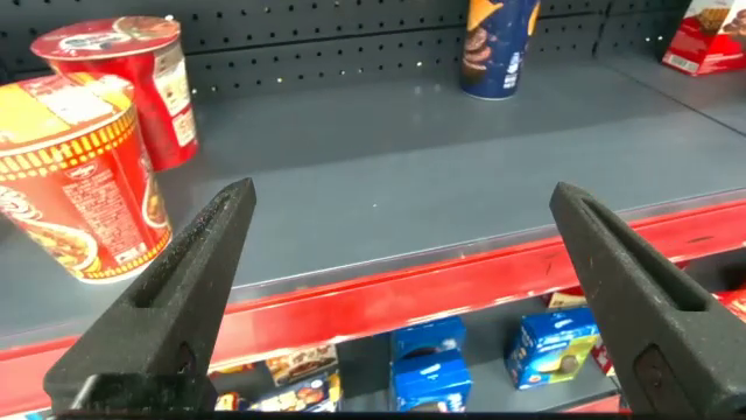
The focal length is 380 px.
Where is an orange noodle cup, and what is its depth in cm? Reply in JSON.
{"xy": [76, 174], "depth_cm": 18.1}
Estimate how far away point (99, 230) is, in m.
0.206
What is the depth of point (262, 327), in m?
0.227
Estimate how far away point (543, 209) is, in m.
0.278
